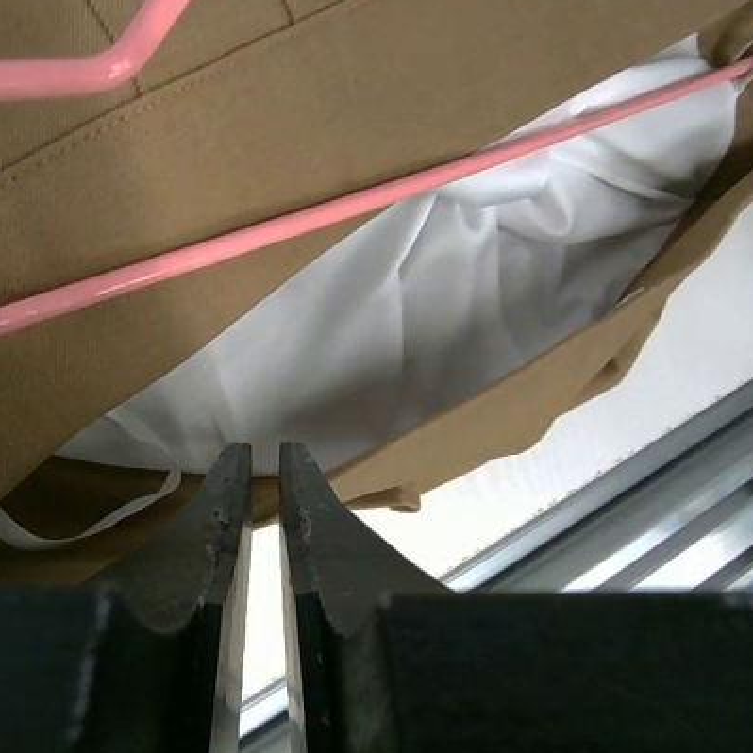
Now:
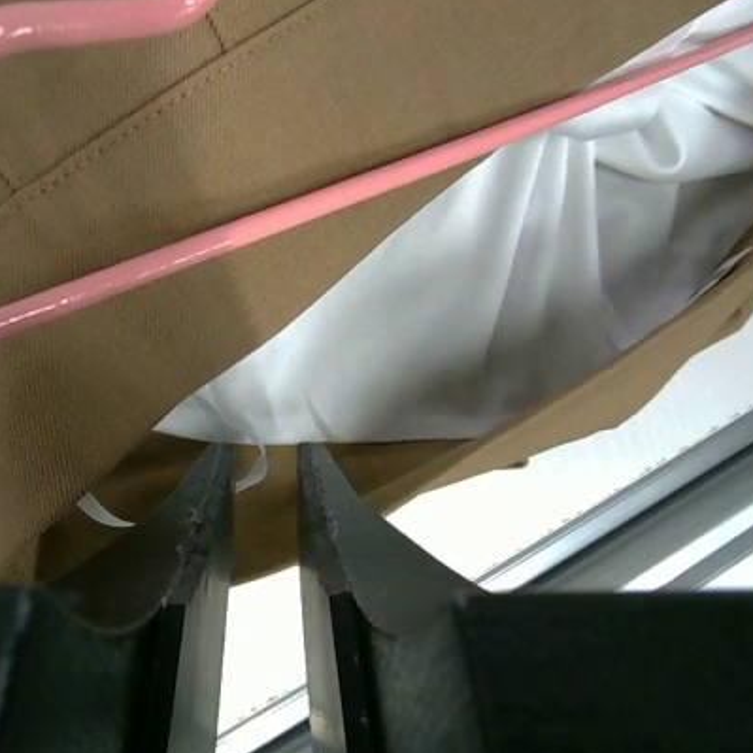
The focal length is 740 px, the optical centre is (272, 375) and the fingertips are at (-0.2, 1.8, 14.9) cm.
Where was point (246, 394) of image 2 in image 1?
[155, 421]
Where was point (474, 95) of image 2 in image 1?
[374, 153]
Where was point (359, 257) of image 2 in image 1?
[261, 297]
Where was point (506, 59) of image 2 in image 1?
[404, 123]
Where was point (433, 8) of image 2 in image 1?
[336, 73]
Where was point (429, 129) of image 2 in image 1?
[331, 182]
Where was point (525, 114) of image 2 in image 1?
[421, 172]
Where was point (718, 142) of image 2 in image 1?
[601, 205]
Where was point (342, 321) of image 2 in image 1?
[246, 355]
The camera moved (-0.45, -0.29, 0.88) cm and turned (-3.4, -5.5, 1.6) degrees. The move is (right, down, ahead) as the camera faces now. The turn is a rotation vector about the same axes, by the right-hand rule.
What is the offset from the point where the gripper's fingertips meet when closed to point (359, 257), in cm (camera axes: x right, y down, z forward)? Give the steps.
In image 1: (261, 297)
Lens distortion: small
Corrected for the turn = (261, 297) rotated by (3.4, 5.5, -1.6) degrees = (330, 251)
Shift in x = 330 - 359 = -29 px
Pixels from centre = 330 - 272 = 58 px
Depth = (focal length * move right - pixels from centre * move ahead) / shift = (740 * (-0.45) - 58 * 0.88) / (-29) = (-333 - 51.04) / (-29) = -384.04 / (-29) = 13.2 cm
Right of the camera = (x - centre x) * depth / focal length = (359 - 272) * 13.2 / 740 = 1.6 cm
Down from the camera = (y - centre y) * depth / focal length = (257 - 375) * 13.2 / 740 = -2.1 cm
From the fingertips = (right, down, depth) - fingertips = (1.6, -2.1, 13.2) - (-0.2, 1.8, 14.9) = (1.8, -3.9, -1.7) cm
Between the fingers? no
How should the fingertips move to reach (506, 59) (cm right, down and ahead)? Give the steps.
In image 1: (404, 123)
Lens distortion: small, but the parallax is too slight for a reliable depth
Depth ≈ 14.3 cm
Right of the camera = (x - centre x) * depth / focal length = (506 - 272) * 14.3 / 740 = 4.5 cm
Down from the camera = (y - centre y) * depth / focal length = (59 - 375) * 14.3 / 740 = -6.1 cm
From the fingertips = (right, down, depth) - fingertips = (4.5, -6.1, 14.3) - (-0.2, 1.8, 14.9) = (4.7, -7.9, -0.6) cm
Between the fingers? no
